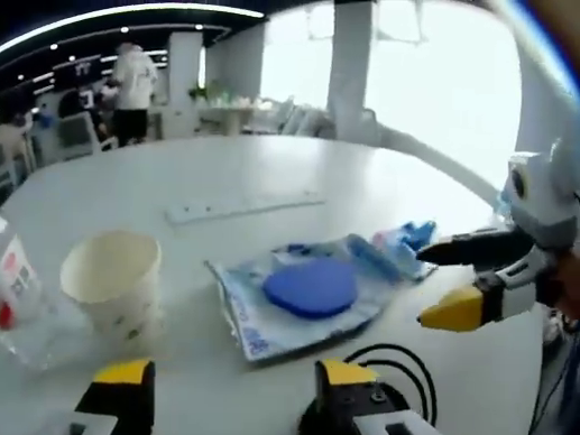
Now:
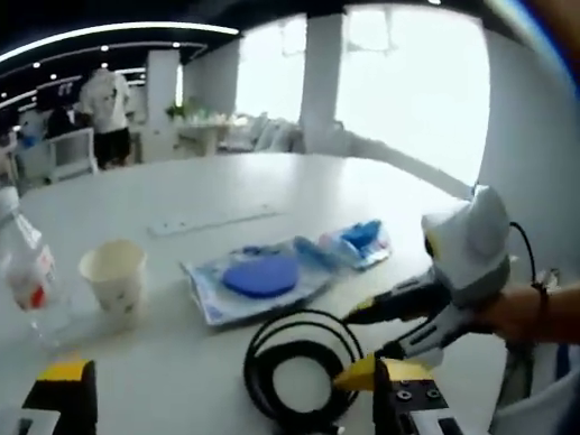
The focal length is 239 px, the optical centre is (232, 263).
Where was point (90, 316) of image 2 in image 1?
[85, 332]
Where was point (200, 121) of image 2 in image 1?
[223, 104]
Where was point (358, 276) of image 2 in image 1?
[416, 288]
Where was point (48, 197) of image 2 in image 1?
[54, 177]
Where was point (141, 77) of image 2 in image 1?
[163, 60]
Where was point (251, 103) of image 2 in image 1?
[276, 88]
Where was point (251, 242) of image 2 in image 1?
[297, 239]
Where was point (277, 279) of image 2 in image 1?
[333, 293]
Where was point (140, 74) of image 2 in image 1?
[162, 56]
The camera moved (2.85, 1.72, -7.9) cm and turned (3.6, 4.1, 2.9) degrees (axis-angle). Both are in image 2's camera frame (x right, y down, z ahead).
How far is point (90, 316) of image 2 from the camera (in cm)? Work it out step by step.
Same point in image 1: (85, 332)
Lens distortion: too large to triangulate
Estimated depth ≈ 24.5 cm
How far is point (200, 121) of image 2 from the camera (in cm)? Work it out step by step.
Same point in image 1: (223, 104)
Lens distortion: too large to triangulate
Estimated depth ≈ 287.7 cm
